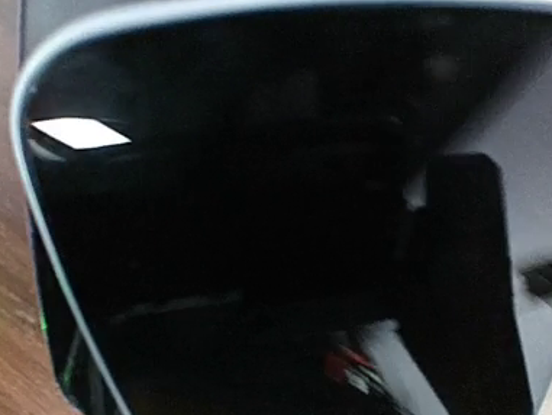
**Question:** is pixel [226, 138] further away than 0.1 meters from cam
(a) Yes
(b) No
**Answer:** b

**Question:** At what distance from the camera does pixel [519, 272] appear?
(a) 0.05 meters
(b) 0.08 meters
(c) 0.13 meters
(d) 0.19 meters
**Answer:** b

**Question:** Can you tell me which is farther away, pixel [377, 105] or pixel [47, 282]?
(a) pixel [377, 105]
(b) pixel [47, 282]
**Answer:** b

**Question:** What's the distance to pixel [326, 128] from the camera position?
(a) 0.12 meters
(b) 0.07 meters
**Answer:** b

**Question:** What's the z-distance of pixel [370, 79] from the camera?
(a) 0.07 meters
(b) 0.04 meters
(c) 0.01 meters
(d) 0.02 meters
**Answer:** a

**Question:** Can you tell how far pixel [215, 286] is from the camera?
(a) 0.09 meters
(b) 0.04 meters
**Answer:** a

